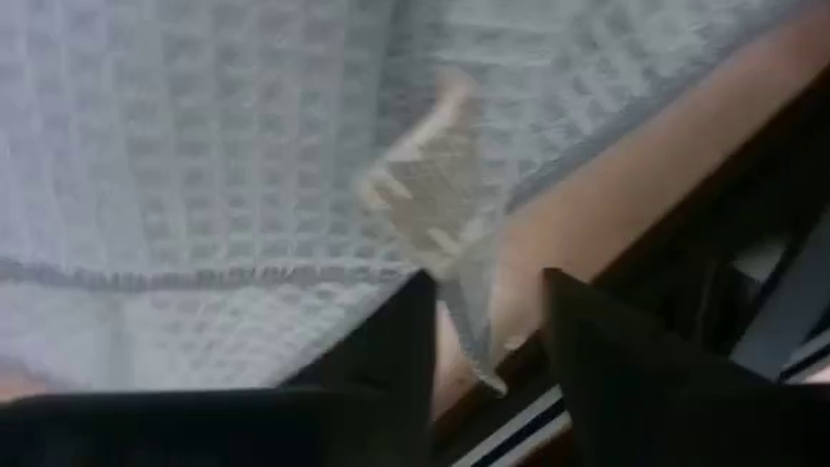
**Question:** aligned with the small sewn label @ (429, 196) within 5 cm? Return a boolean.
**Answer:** True

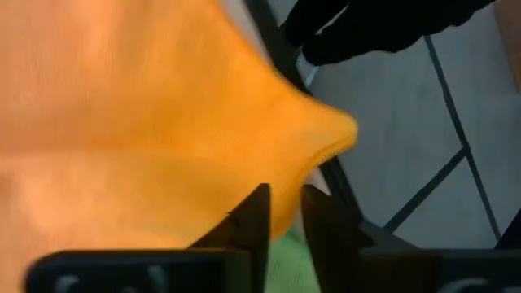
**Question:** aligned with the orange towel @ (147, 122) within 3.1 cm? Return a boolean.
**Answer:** False

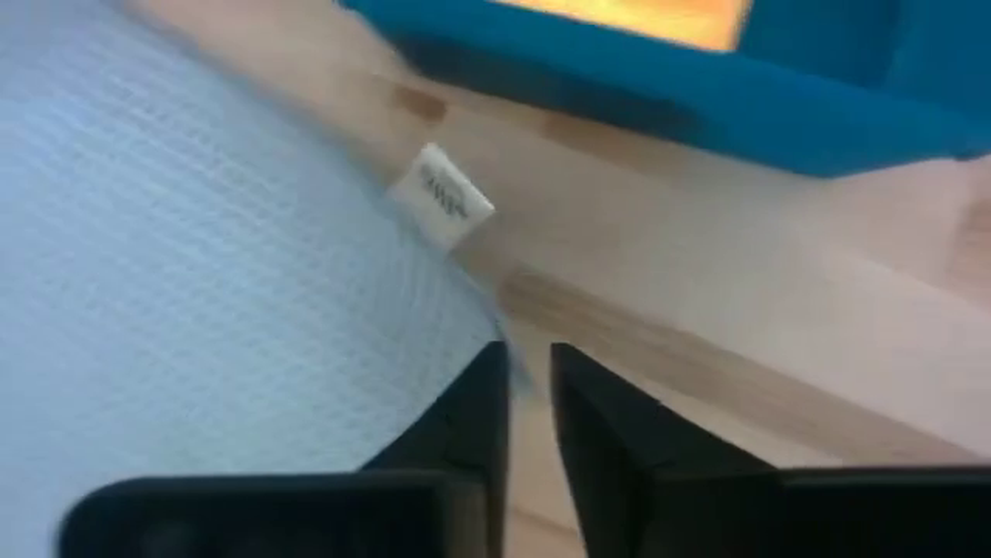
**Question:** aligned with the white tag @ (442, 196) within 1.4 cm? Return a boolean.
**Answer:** False

